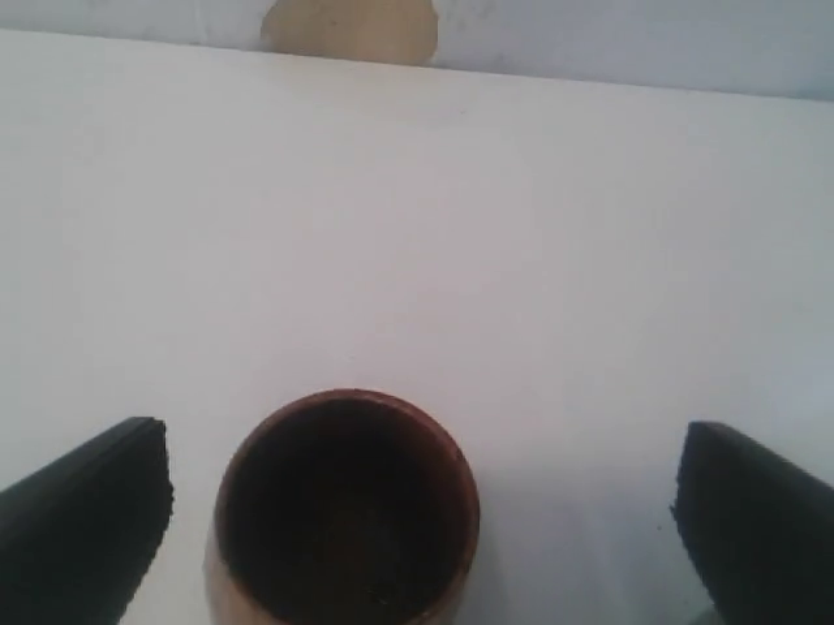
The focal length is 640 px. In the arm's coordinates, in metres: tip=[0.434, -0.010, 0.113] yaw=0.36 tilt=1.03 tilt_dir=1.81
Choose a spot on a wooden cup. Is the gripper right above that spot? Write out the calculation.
Wooden cup: pixel (344, 522)
Where the gripper would land: (346, 600)
Offset right in the image ~ -0.003 m
Offset up in the image ~ 0.024 m
Image right, in the arm's axes = (cos(yaw), sin(yaw)) = (cos(0.36), sin(0.36)) = (0.936, 0.352)
Image up, in the arm's axes = (-sin(yaw), cos(yaw)) = (-0.352, 0.936)
Move = offset right * image right + offset up * image up = -0.003 * (0.936, 0.352) + 0.024 * (-0.352, 0.936) = (-0.011, 0.021) m
New position = tip + move = (0.434, -0.010) + (-0.011, 0.021) = (0.423, 0.011) m
Length of the move = sqrt((-0.011)**2 + 0.021**2) = 0.024 m
Lined up (within 0.02 m)? 0.024 >= 0.02, so no
